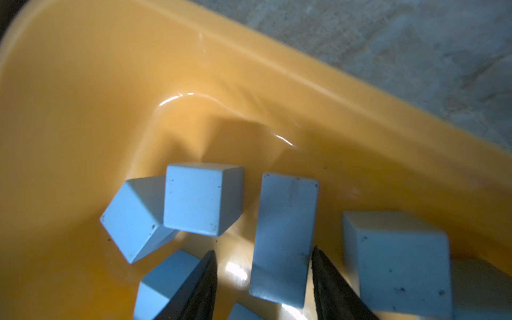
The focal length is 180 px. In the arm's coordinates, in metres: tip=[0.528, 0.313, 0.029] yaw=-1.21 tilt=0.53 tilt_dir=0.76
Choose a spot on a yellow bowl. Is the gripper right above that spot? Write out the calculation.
Yellow bowl: pixel (83, 111)
Where the gripper would land: (261, 260)
Gap right in the picture ≈ -0.095 m
Gap up in the picture ≈ 0.073 m
Picture right, in the arm's axes = (cos(yaw), sin(yaw)) = (cos(-1.21), sin(-1.21)) = (0.353, -0.936)
Picture up, in the arm's axes = (-sin(yaw), cos(yaw)) = (0.936, 0.353)
Move = gap right · picture right + gap up · picture up = -0.095 · (0.353, -0.936) + 0.073 · (0.936, 0.353) = (0.035, 0.115) m
New position = tip + move = (0.528, 0.313) + (0.035, 0.115) = (0.563, 0.428) m
Length of the move = √(0.035² + 0.115²) = 0.120 m
Lined up (within 0.02 m)? 0.120 ≥ 0.02, so no
